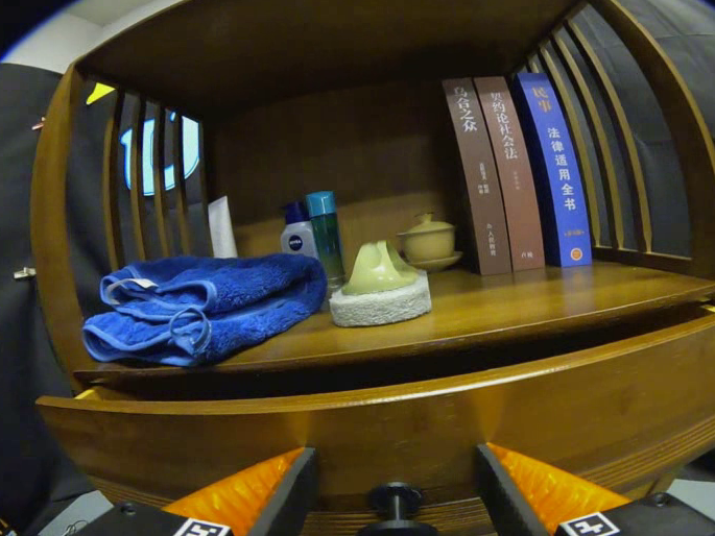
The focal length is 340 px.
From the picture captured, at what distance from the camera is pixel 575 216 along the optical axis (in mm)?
307

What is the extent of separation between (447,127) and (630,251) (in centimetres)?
25.6

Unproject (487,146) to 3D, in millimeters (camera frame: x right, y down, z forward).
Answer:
(134, -155, 328)

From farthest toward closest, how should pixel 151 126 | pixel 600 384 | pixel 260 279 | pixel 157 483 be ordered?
pixel 151 126
pixel 260 279
pixel 157 483
pixel 600 384

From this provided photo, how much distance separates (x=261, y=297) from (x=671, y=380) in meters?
0.275

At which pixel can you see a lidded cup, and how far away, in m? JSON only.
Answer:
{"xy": [429, 238], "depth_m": 0.414}

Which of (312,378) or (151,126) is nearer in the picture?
(312,378)

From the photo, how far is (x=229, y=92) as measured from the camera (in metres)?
0.434

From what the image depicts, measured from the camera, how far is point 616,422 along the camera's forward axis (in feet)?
0.355

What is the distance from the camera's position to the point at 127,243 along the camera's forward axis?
326 mm

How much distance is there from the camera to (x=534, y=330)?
6.37 inches

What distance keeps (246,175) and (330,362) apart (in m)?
0.461

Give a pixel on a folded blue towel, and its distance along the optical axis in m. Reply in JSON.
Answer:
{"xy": [205, 302], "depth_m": 0.216}

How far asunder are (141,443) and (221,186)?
19.57 inches

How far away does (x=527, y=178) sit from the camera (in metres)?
0.326

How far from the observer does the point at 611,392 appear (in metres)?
0.110

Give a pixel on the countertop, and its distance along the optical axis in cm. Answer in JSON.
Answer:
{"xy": [513, 315], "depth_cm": 18.7}

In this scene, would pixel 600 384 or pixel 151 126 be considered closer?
pixel 600 384

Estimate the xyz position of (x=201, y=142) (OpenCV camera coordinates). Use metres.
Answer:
(-0.268, -0.254, 0.507)

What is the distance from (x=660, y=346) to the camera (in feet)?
0.349
